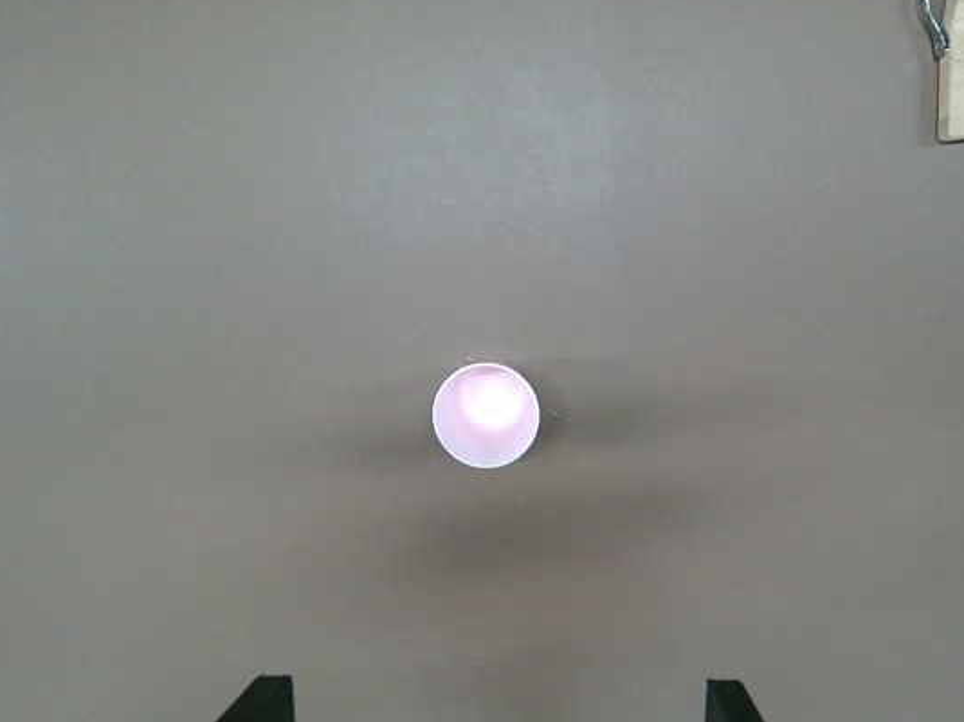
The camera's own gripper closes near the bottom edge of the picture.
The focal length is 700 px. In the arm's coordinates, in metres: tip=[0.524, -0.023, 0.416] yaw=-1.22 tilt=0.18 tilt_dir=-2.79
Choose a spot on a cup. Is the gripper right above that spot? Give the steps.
Cup: at (485, 416)
Where the gripper would land: (534, 372)
Gap right in the picture ≈ -0.037 m
Gap up in the picture ≈ -0.026 m
Picture right, in the arm's axes = (cos(yaw), sin(yaw)) = (cos(-1.22), sin(-1.22)) = (0.344, -0.939)
Picture up, in the arm's axes = (-sin(yaw), cos(yaw)) = (0.939, 0.344)
Move = gap right × picture right + gap up × picture up = -0.037 × (0.344, -0.939) + (-0.026) × (0.939, 0.344) = (-0.037, 0.026) m
New position = tip + move = (0.524, -0.023) + (-0.037, 0.026) = (0.487, 0.003) m
Distance to move = √((-0.037)² + 0.026²) = 0.045 m
Lined up (within 0.02 m)? 0.045 ≥ 0.02, so no
